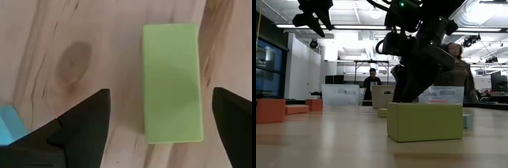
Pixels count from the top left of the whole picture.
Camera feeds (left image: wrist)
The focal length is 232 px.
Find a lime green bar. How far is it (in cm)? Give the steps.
Pixel: (173, 83)
Opposite edges: (169, 23), (174, 143)
Apparent size = √((174 - 169)² + (143 - 23)²) = 120 px
Physical size ≈ 6.2 cm
Depth = focal length · physical size / apparent size = 232 · 6.2 / 120 = 12.0 cm
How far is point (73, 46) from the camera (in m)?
0.137
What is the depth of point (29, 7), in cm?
13.9
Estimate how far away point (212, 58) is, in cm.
13.7
